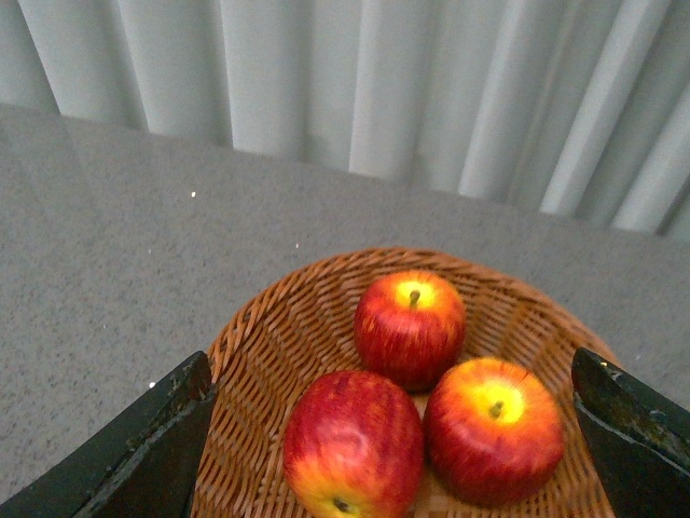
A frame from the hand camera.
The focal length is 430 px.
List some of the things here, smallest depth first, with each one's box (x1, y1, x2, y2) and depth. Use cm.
red apple: [284, 371, 424, 518]; 18.3 cm
red apple: [424, 357, 564, 506]; 20.2 cm
red apple: [354, 270, 466, 392]; 24.9 cm
brown wicker basket: [192, 248, 616, 518]; 29.7 cm
white curtain: [0, 0, 690, 242]; 46.4 cm

